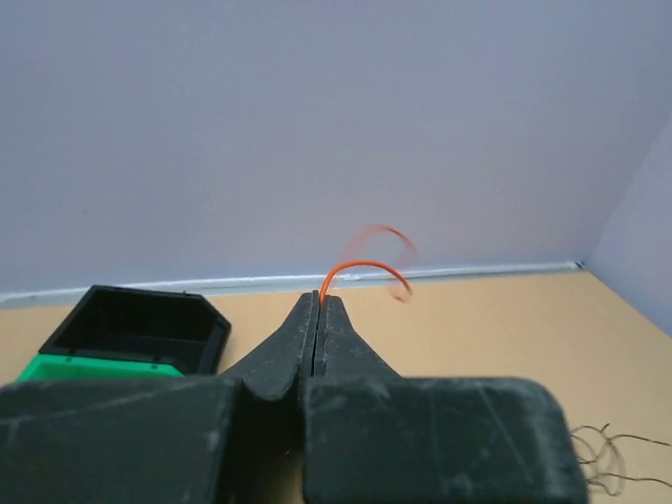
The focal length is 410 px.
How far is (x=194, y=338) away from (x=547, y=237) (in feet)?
2.307

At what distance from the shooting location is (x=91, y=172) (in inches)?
21.43

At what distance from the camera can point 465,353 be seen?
24.44 inches

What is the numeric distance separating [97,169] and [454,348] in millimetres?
568

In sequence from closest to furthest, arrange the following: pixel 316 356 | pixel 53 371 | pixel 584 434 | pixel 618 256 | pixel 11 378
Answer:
pixel 316 356 < pixel 53 371 < pixel 11 378 < pixel 584 434 < pixel 618 256

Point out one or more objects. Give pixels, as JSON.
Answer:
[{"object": "orange strand", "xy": [362, 263]}]

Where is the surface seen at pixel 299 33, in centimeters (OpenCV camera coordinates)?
(-4.9, -28.1, 50.9)

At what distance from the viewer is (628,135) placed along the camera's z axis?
0.737 metres

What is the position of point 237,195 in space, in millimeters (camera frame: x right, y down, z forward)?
(-152, -93, 618)

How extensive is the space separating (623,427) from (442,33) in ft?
1.909

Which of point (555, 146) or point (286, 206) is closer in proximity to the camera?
point (286, 206)

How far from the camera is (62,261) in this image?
1.996 ft

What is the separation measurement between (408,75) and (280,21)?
0.189m

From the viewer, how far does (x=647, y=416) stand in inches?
22.17

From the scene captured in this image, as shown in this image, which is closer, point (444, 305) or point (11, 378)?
point (11, 378)

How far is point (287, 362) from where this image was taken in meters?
0.085

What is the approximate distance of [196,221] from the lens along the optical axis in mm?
625

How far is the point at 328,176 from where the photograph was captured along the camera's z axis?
2.089 ft
